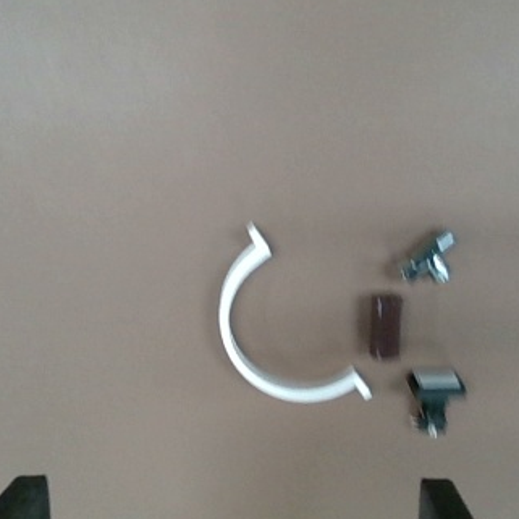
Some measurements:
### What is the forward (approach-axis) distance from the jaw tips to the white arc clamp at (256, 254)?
420 mm.

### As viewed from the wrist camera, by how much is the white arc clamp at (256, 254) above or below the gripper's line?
46 mm up.

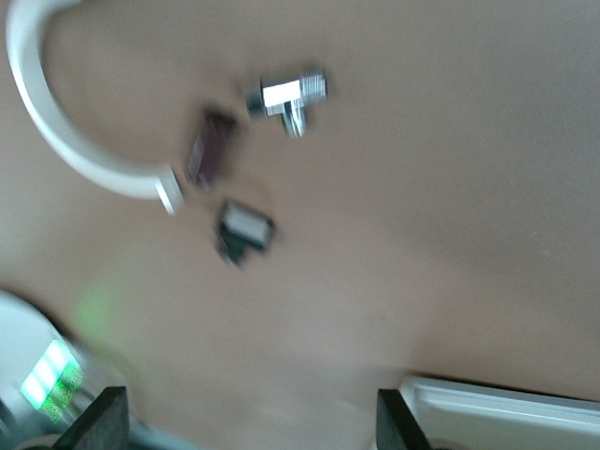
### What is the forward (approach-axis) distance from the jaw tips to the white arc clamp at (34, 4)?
140 mm.

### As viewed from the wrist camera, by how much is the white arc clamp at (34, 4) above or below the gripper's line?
219 mm up.

